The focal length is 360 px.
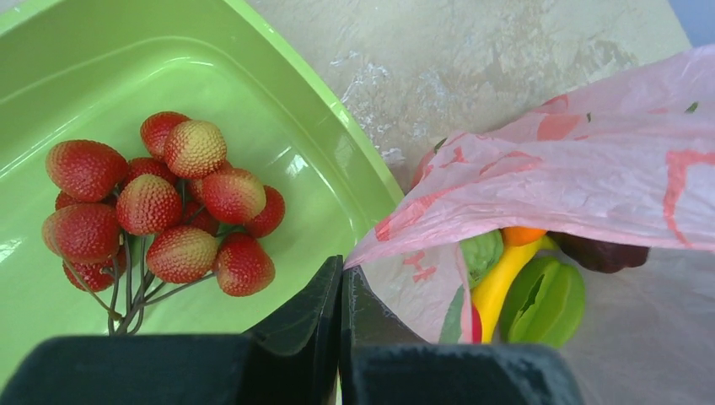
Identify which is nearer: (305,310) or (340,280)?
(305,310)

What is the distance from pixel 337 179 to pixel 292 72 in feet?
0.320

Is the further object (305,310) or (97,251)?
(97,251)

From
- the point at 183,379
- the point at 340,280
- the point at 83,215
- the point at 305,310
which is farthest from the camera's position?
the point at 83,215

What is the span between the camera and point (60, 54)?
0.714ft

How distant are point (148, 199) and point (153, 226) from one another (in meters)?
0.016

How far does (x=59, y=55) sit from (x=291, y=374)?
27.1 centimetres

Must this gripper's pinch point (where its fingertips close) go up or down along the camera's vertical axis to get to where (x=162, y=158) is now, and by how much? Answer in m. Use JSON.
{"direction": "up", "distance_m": 0.056}

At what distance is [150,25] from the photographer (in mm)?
237

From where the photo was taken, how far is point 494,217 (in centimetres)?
14.6

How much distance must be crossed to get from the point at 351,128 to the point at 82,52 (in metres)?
0.177

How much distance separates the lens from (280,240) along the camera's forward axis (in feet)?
0.980

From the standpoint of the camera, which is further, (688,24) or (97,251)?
(688,24)

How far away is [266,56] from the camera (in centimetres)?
23.1

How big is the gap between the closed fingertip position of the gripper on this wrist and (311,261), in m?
0.164

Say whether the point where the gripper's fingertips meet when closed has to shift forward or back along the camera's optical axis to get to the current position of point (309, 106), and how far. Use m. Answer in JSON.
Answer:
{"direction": "forward", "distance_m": 0.098}

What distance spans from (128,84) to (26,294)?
169 mm

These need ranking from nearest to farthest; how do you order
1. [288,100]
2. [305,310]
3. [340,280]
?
[305,310], [340,280], [288,100]

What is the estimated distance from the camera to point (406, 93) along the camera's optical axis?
0.319m

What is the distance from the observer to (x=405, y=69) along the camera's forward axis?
31.7cm

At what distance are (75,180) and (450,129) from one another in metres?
0.281

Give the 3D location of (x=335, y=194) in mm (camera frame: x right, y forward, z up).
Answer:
(-24, 306, 9)

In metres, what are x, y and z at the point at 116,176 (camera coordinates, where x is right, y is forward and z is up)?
(-0.153, 0.223, 0.018)

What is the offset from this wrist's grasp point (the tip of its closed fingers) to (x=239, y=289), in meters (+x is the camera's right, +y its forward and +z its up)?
(-0.070, 0.078, -0.028)

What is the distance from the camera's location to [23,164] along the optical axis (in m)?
0.251

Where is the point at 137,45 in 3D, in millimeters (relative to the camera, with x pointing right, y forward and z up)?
(-156, 248, 111)

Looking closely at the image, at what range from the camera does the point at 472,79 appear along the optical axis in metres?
0.332
